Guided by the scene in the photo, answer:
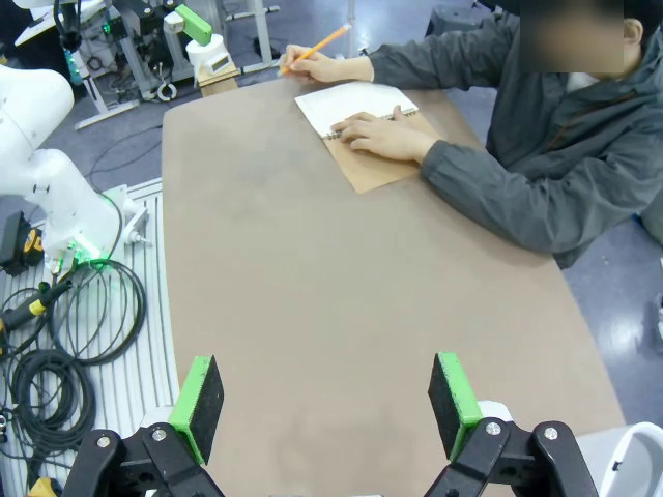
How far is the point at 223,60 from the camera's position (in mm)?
1710

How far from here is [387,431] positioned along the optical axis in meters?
0.430

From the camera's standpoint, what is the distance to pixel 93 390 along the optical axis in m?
0.582

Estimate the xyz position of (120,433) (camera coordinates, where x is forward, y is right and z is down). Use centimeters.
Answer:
(54.4, -37.4, 31.0)

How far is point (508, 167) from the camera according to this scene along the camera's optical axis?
68.9 cm

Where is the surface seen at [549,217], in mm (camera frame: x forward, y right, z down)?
(478, 315, -60)

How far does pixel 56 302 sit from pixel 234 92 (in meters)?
0.610

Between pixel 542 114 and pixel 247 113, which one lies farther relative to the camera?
pixel 247 113

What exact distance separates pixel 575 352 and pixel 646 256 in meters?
1.722

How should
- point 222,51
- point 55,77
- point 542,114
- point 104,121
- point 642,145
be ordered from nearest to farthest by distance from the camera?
1. point 642,145
2. point 55,77
3. point 542,114
4. point 222,51
5. point 104,121

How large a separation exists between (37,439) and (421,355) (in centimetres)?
71.8

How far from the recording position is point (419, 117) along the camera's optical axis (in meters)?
0.694

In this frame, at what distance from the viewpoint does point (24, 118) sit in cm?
42.6

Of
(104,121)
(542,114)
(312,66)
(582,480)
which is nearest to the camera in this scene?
(582,480)

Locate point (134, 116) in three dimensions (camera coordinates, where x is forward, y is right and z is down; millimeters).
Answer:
(2095, -1286, -931)

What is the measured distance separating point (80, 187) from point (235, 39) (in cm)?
241.8

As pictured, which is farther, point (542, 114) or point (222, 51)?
point (222, 51)

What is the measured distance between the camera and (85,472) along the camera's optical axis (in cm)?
6.3

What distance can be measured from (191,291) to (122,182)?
5.494ft

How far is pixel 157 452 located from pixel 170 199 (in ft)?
1.989

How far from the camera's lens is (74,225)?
0.622m

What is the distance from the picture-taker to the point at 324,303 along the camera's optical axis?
514mm

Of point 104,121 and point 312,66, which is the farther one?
point 104,121
